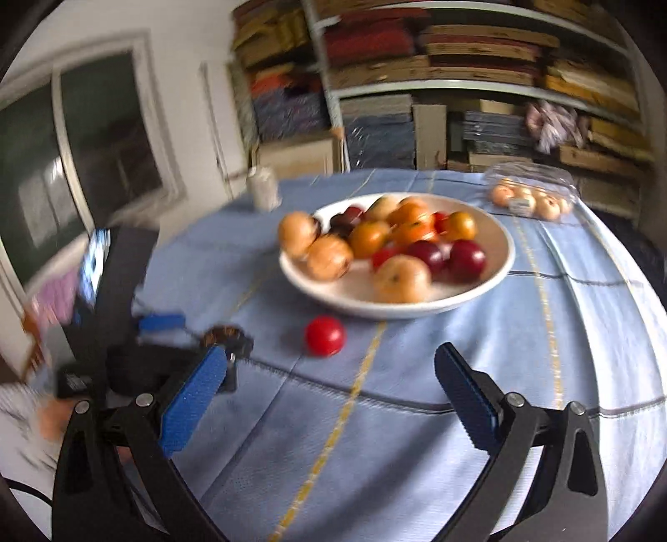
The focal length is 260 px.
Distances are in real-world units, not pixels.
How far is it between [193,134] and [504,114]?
1699mm

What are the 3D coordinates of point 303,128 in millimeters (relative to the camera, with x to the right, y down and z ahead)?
(-165, -920, 1421)

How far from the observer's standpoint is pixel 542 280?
8.08 inches

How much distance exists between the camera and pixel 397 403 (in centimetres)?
15.2

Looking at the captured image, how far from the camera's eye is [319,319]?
0.20 m

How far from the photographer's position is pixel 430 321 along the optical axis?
8.03 inches

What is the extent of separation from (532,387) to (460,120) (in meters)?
1.40

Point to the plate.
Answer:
(334, 288)

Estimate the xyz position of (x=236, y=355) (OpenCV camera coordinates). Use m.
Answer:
(-0.074, 0.064, 0.186)

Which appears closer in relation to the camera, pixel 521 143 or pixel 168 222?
pixel 521 143

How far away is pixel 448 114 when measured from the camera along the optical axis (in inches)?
41.72

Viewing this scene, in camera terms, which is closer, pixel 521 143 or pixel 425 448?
pixel 425 448

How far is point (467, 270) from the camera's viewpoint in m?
0.20

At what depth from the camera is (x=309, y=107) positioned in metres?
1.32

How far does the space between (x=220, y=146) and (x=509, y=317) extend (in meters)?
1.68

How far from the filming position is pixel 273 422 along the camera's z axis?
155mm

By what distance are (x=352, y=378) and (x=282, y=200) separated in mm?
476

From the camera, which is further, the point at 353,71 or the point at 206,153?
the point at 206,153
